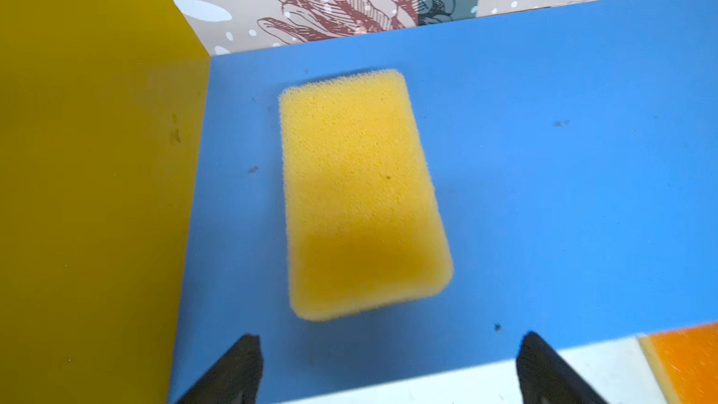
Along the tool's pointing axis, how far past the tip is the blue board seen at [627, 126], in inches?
Roughly 4.5 inches
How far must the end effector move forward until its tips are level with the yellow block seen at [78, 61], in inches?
Roughly 2.3 inches
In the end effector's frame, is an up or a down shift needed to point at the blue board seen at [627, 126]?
Up
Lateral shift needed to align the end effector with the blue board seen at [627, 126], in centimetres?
Right 14.4 centimetres
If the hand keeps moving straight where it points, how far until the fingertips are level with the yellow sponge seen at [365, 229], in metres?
Roughly 0.053 metres
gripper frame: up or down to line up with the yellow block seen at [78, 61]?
Up
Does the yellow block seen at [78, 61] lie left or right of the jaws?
Left
